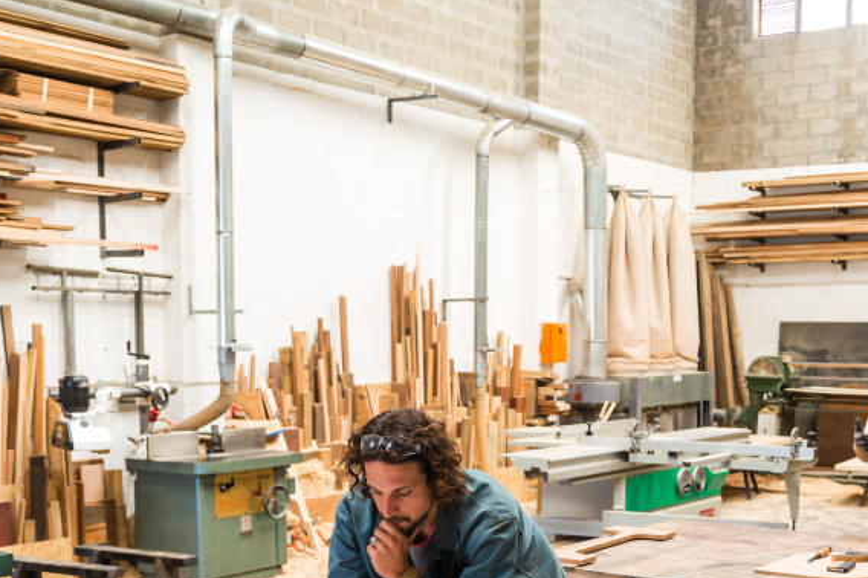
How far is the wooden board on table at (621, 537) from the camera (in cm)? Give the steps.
Edges: (560, 564), (671, 529)
True span ≈ 34.9 cm
Span in the image = √((671 − 560)² + (564 − 529)²) = 116 px
Focal length ≈ 1150 px
Depth = focal length × true span ÷ span in the image = 1150 × 34.9 ÷ 116 = 346.0 cm
